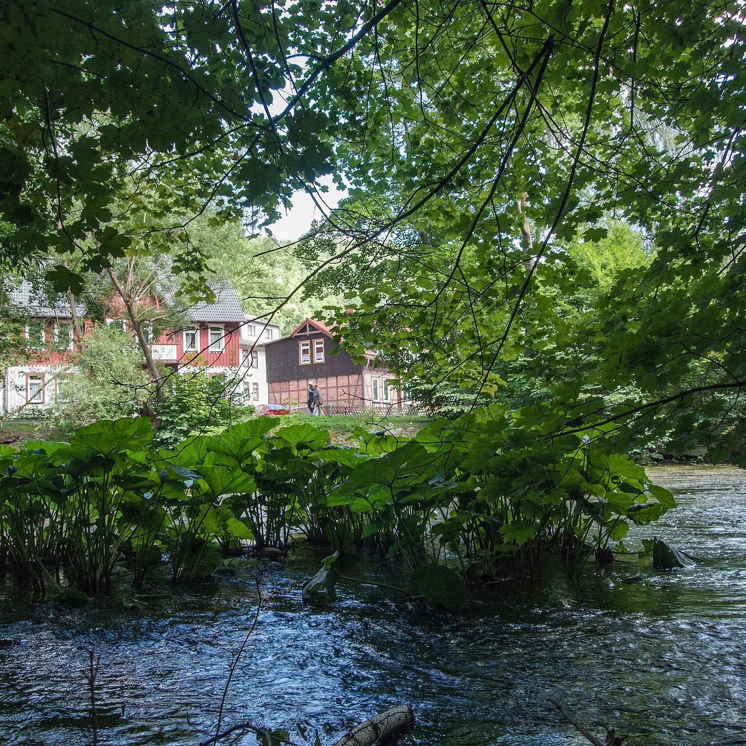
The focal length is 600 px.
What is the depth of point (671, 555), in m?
4.188
